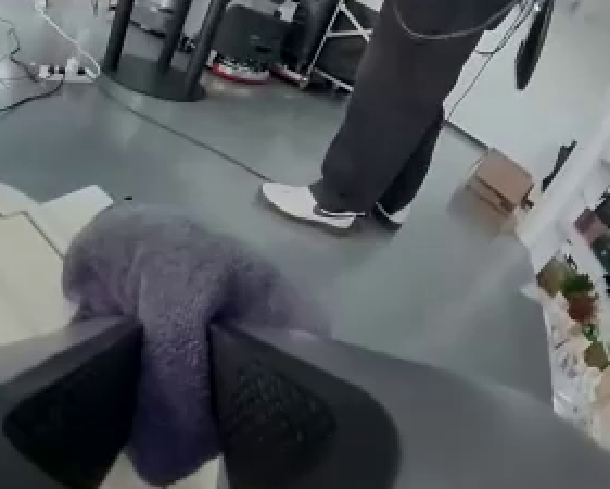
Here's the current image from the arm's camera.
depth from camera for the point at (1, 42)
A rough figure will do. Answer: The depth is 84 cm.
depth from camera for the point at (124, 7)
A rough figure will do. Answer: The depth is 99 cm.
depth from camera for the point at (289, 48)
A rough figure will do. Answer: The depth is 231 cm.
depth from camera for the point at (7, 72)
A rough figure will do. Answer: The depth is 74 cm.
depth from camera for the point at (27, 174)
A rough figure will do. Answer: The depth is 56 cm.
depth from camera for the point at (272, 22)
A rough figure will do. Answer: The depth is 175 cm.
